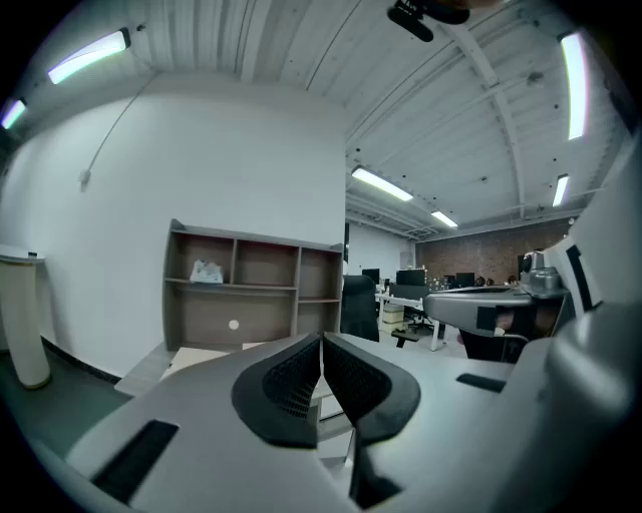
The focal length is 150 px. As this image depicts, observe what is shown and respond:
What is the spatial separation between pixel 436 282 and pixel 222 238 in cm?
284.5

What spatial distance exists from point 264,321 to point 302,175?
3.020 ft

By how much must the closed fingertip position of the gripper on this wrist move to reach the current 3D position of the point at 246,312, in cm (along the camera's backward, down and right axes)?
(-62.3, 22.4, -39.3)

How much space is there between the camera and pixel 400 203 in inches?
122.07

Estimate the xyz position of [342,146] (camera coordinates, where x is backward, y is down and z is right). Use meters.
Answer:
(-1.092, -0.951, 0.196)

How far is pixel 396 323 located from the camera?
2822 millimetres

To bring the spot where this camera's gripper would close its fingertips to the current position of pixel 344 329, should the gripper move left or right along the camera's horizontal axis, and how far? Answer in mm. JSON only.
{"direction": "right", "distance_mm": 199}

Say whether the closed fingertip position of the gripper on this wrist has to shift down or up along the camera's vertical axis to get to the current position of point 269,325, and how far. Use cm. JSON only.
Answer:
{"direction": "down", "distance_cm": 30.8}

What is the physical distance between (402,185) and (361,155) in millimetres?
1131

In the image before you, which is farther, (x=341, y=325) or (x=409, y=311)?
(x=409, y=311)

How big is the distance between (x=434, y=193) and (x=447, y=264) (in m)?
2.674

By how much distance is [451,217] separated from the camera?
3.383 metres

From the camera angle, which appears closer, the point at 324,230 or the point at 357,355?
the point at 357,355

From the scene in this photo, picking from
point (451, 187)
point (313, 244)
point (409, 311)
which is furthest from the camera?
point (409, 311)

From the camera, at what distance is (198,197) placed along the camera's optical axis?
2.175ft

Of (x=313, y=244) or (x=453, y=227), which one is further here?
(x=453, y=227)

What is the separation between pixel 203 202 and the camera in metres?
0.675

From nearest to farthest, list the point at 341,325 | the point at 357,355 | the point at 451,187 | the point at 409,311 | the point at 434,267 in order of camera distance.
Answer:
the point at 357,355
the point at 341,325
the point at 451,187
the point at 409,311
the point at 434,267

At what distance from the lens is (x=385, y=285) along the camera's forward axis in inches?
118.45

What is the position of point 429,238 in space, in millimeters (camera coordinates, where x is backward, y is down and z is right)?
(-4482, -714, 3768)

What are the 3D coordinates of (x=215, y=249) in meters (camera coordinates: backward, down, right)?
(-0.692, -0.051, -0.536)

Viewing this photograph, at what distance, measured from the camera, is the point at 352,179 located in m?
2.434

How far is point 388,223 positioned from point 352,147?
9.608 feet

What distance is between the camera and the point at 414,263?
192.43 inches

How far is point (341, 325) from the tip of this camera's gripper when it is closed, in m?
1.170

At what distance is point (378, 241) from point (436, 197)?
1956 millimetres

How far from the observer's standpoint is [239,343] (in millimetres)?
700
